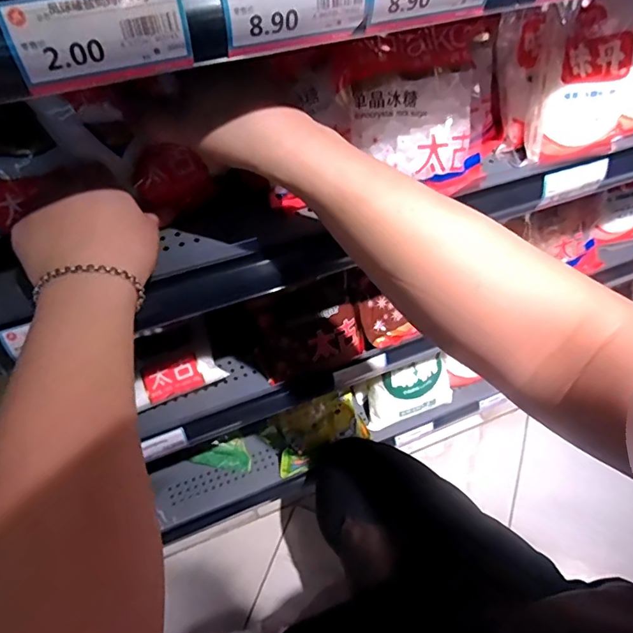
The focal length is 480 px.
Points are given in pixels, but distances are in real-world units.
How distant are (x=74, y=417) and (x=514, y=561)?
537 mm

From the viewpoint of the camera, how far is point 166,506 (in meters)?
0.733

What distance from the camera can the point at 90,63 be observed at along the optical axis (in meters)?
0.231

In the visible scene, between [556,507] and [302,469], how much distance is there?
20.01 inches

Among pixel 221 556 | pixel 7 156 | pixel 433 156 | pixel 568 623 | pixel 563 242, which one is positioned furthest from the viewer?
pixel 221 556

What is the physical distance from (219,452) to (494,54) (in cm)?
65.2

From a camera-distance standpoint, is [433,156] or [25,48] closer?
[25,48]

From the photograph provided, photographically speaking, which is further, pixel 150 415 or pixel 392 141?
pixel 150 415

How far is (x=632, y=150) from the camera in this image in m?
0.510

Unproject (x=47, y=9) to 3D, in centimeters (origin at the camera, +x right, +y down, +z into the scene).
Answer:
(-11.6, -13.2, 21.4)

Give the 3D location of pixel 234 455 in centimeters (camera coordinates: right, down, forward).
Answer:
(-13.5, 22.9, 78.4)

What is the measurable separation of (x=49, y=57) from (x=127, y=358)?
5.98 inches

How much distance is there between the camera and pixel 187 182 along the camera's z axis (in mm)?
426

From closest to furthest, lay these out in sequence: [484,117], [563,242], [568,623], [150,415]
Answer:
[568,623] < [484,117] < [150,415] < [563,242]

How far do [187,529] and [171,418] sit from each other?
26.5cm

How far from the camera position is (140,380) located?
561mm

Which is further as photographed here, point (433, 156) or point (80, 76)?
point (433, 156)

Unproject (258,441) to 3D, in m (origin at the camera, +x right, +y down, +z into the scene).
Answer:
(-0.097, 0.211, 0.805)

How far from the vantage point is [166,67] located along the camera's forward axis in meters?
0.246

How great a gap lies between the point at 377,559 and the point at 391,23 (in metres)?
0.540

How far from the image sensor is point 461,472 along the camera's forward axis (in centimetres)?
98.5

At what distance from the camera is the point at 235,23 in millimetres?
245

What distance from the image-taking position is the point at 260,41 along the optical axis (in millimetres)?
256
